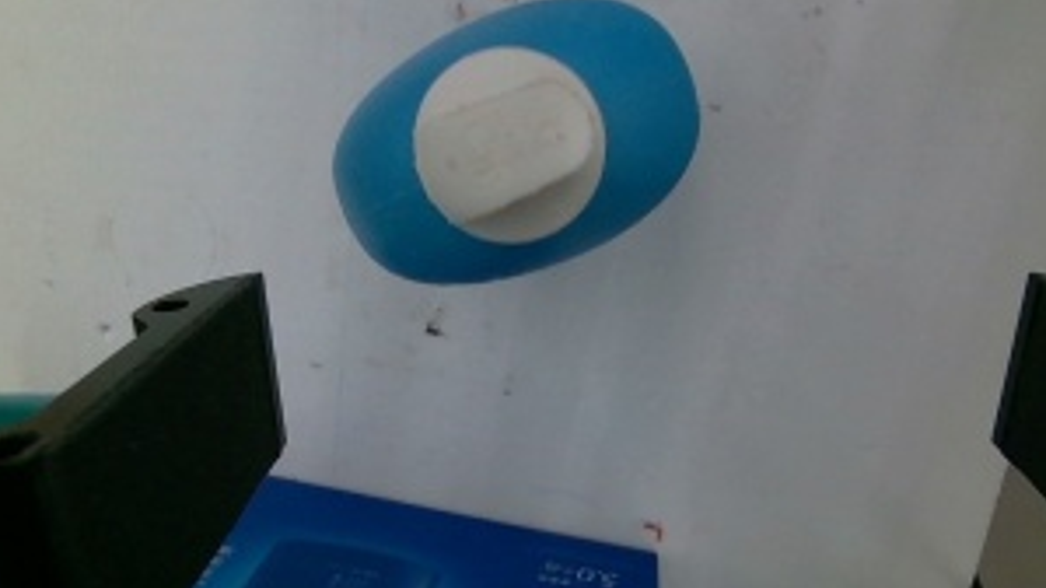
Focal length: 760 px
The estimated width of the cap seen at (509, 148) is 1.3 inches.
